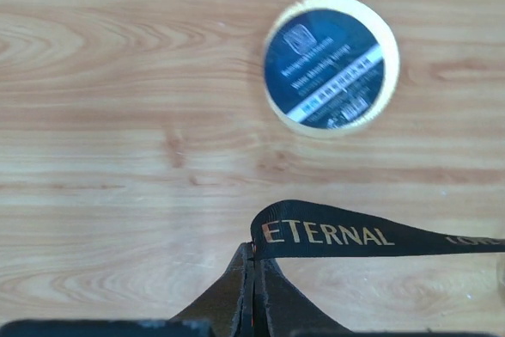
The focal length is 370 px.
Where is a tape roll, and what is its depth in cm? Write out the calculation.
Pixel: (332, 53)
Edges: (264, 67), (398, 67)
Size in pixels = 398 - 264 = 134 px
Real size ≈ 10.4 cm
Distance from the camera = focal length · real size / size in pixels = 370 · 10.4 / 134 = 28.7 cm
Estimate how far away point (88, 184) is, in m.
0.31
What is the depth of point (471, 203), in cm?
32.4
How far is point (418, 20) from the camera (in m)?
0.33
